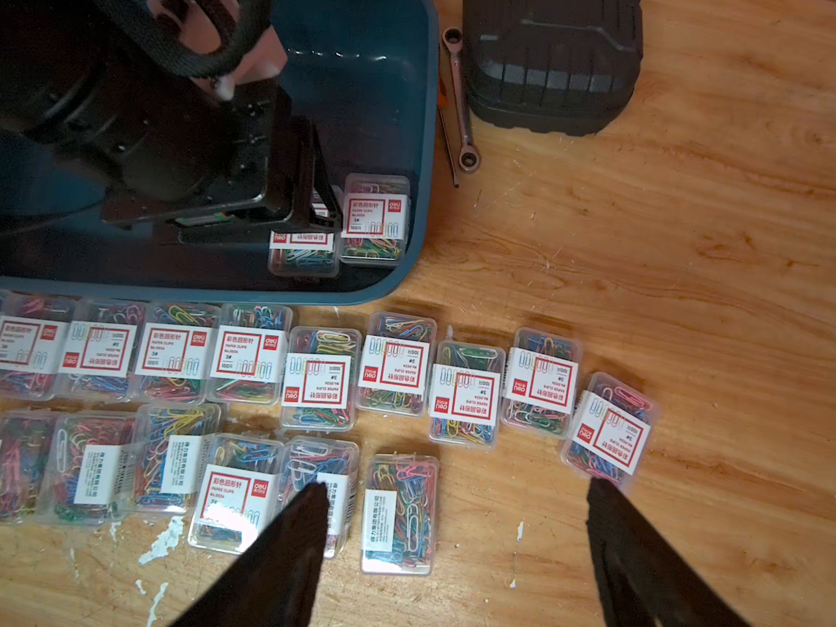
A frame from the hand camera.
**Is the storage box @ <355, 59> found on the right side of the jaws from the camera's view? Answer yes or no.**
No.

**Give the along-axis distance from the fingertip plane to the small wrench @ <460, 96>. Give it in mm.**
315 mm.

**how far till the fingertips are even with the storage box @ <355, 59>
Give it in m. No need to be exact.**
0.33 m.

